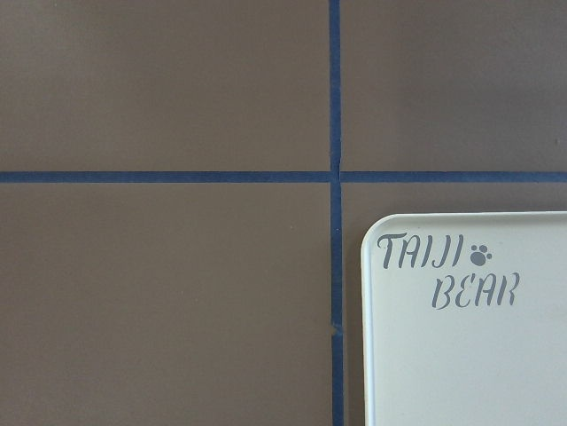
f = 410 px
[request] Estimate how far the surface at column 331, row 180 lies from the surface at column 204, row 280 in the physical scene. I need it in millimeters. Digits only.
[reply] 144
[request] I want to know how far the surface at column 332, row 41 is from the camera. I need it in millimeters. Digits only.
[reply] 375
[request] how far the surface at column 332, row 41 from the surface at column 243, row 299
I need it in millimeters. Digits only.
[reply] 246
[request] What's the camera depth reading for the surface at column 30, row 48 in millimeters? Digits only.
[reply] 364
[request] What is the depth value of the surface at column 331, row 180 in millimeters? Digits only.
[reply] 371
